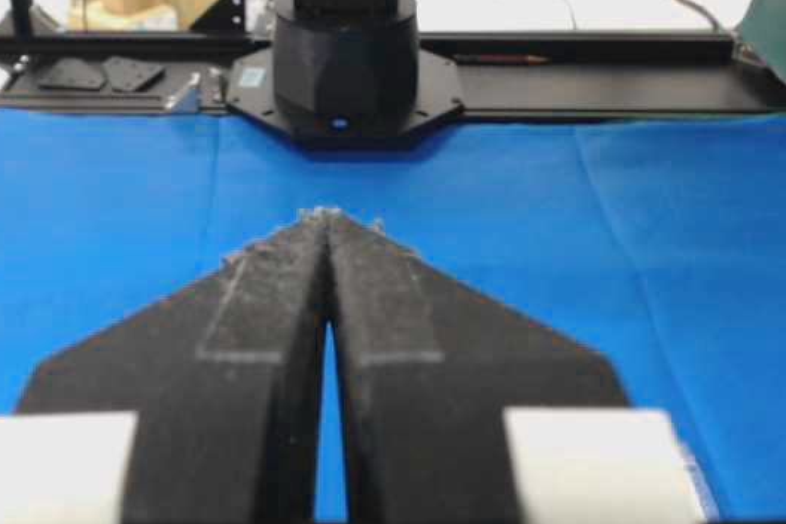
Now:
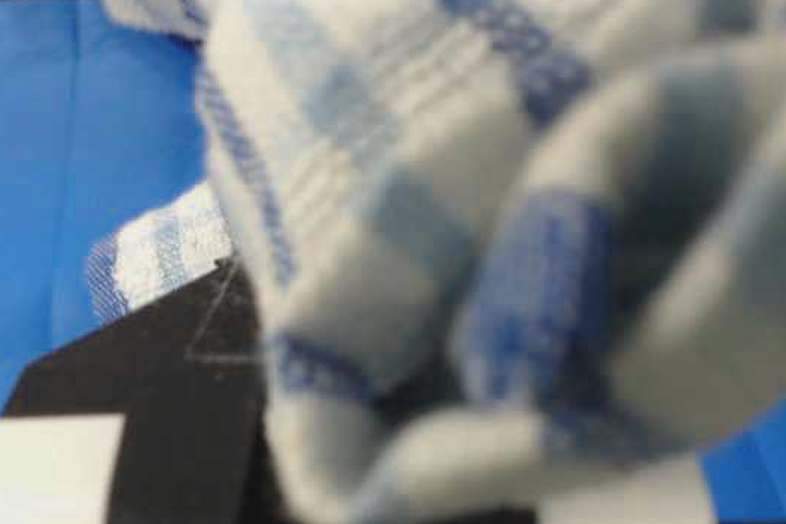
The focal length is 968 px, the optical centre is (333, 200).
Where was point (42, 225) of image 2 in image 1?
[195, 238]
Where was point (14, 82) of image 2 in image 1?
[175, 162]
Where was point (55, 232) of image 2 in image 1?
[205, 243]
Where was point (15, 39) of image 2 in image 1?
[176, 138]
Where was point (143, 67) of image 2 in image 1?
[267, 158]
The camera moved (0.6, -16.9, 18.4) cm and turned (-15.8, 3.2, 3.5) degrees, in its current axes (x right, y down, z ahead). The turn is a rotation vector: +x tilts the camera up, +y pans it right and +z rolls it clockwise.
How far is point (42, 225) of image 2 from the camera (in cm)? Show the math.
Match in image 1: (195, 238)
Lens distortion: small
Without the rotation = (195, 238) rotated by (15.8, -3.2, -3.5) degrees = (129, -24)
Disparity in y = -24 - 225 = -249 px
Pixels from centre = -24 - 200 = -224 px
Depth = (focal length × move down - pixels from centre × move ahead) / disparity = (968 × (-16.9) - (-224) × 18.4) / (-249) = (-16359.2 - (-4121.6)) / (-249) = -12237.6 / (-249) = 49.1 cm
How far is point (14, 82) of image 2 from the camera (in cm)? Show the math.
Match in image 1: (175, 162)
Lens distortion: small
Without the rotation = (175, 162) rotated by (15.8, -3.2, -3.5) degrees = (99, -105)
Disparity in y = -105 - 82 = -187 px
Pixels from centre = -105 - 200 = -305 px
Depth = (focal length × move down - pixels from centre × move ahead) / disparity = (968 × (-16.9) - (-305) × 18.4) / (-187) = (-16359.2 - (-5612)) / (-187) = -10747.2 / (-187) = 57.5 cm
